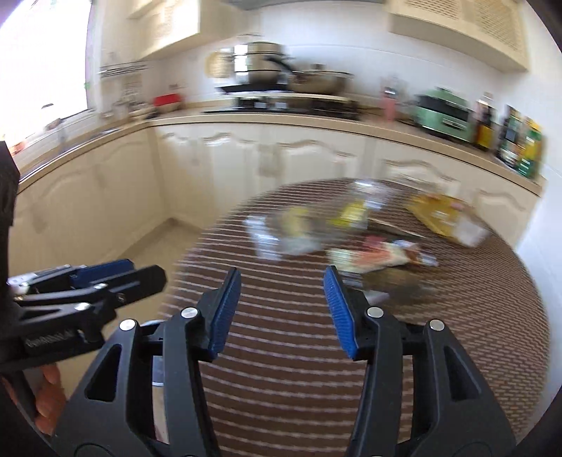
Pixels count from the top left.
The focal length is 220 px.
Depth check: which is nearer the camera, the green appliance at 443,109 or the surface at 130,178?
=> The green appliance at 443,109.
How much distance separates the camera from the yellow bag at 443,214? A rough figure will do.
=> ~11 inches.
please estimate depth for the yellow label at 292,229
A rough figure will do.
=> ~11 inches.
The counter at 316,123 is how far from the camera? A rough figure will do.
=> ~27 inches.
